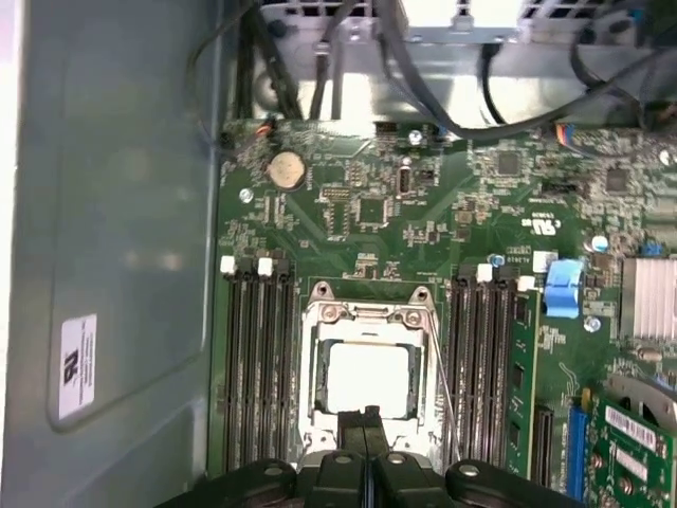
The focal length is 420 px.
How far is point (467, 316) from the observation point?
22.9 centimetres

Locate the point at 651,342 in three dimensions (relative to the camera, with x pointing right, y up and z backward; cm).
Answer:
(16.9, -4.5, -22.3)

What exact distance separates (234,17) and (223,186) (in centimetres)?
9.0

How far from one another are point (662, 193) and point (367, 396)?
0.635ft

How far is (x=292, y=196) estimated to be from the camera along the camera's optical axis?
0.785 ft

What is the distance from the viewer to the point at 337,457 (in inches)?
4.37

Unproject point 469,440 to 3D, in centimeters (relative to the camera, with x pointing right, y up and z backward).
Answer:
(7.3, -10.0, -22.9)

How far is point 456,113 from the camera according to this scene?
246mm

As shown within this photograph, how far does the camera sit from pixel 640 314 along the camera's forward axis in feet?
0.704

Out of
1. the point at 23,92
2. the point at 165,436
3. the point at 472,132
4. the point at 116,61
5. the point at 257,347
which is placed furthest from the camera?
the point at 257,347

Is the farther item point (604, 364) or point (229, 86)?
point (229, 86)

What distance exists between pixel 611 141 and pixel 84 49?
24.9 cm

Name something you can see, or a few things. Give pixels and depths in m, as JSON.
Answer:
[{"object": "chip", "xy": [366, 380], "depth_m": 0.227}, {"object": "cover", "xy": [364, 314], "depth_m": 0.230}]

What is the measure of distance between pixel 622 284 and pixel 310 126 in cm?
19.2

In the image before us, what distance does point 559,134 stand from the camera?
212mm

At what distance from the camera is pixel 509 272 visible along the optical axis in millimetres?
212

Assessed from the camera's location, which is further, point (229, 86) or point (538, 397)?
point (229, 86)

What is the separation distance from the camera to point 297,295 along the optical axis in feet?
0.782
